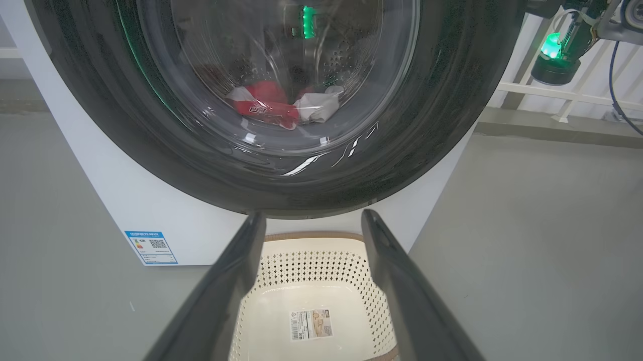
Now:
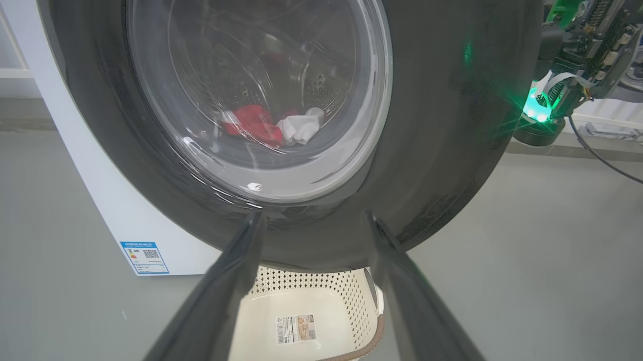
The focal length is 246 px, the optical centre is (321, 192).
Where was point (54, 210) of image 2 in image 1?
[57, 196]
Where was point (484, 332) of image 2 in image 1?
[507, 330]
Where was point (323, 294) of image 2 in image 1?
[339, 287]
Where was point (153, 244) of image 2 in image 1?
[160, 234]
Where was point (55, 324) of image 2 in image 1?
[59, 317]
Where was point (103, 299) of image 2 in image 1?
[109, 290]
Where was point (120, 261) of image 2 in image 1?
[126, 250]
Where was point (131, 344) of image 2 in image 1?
[139, 338]
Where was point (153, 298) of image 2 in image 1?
[162, 290]
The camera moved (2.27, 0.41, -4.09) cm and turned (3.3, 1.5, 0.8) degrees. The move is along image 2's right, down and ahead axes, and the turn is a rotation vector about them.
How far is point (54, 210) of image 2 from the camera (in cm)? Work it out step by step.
In image 1: (57, 196)
Lens distortion: too large to triangulate
Estimated depth: about 56.7 cm
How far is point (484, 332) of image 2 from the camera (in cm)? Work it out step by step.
In image 1: (507, 330)
Lens distortion: too large to triangulate
Estimated depth: about 55.6 cm
